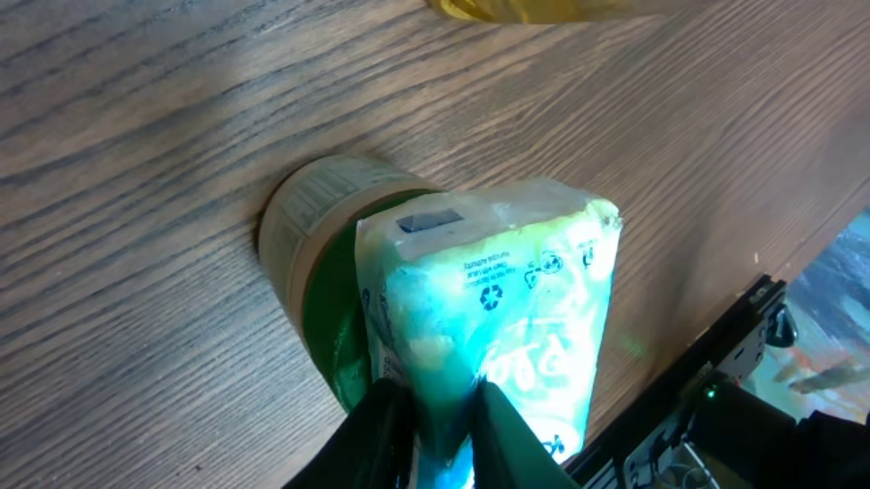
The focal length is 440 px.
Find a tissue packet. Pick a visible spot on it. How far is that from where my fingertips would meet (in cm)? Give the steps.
Where the fingertips would meet: at (432, 401), depth ≈ 9.5 cm
Tissue packet: at (484, 262), depth ≈ 7.9 cm
Forward = object depth - fingertip depth = 7.9 - 9.5 = -1.6 cm
Right of the fingertips ≈ 1.0 cm
Down from the fingertips ≈ -3.1 cm
Distance = √(forward² + right² + down²) = √((-1.6)² + 1.0² + (-3.1)²) = 3.6 cm
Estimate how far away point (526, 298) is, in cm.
8.6
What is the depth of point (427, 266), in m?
0.074
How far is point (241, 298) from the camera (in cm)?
16.9
